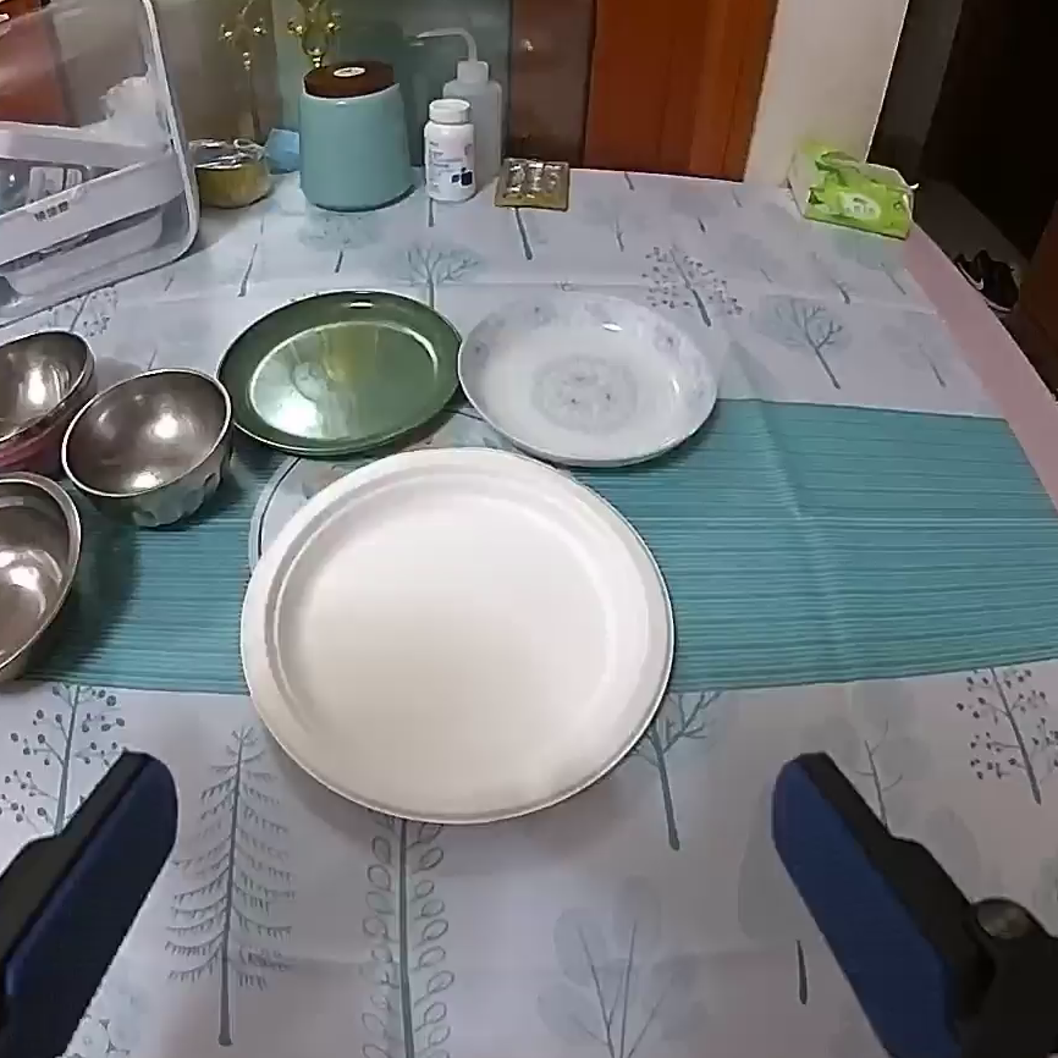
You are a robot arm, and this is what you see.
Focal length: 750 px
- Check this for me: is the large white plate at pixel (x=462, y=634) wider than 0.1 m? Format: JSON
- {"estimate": true}
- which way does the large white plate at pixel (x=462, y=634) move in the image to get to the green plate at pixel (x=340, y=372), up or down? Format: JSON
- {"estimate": "up"}
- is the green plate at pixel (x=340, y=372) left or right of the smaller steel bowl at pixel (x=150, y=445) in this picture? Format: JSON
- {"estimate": "right"}
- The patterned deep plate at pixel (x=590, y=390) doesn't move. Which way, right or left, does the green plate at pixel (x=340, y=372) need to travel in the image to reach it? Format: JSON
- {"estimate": "right"}
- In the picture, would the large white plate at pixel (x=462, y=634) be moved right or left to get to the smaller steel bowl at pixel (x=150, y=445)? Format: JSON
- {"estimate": "left"}
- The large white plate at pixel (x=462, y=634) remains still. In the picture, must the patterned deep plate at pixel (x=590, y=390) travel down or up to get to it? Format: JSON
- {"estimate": "down"}
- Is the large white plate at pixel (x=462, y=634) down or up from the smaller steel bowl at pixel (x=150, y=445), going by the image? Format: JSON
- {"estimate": "down"}
